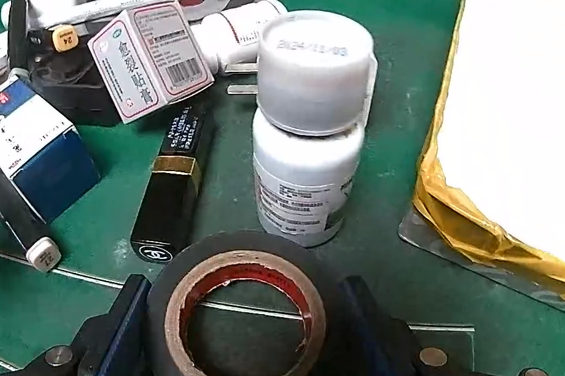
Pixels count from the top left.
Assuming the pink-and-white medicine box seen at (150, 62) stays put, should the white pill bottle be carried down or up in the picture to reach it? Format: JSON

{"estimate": "up"}

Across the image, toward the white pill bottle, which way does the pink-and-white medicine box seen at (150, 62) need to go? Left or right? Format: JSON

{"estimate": "right"}

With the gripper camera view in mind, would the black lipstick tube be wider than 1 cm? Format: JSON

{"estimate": true}

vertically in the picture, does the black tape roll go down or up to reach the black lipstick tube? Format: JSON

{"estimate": "up"}

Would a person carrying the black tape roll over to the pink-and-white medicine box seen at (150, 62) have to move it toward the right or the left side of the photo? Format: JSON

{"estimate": "left"}

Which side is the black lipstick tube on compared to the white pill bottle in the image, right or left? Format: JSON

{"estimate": "left"}

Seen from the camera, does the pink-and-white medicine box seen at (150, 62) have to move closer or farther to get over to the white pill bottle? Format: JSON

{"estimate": "closer"}

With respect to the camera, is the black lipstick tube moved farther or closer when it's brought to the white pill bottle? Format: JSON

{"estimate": "closer"}

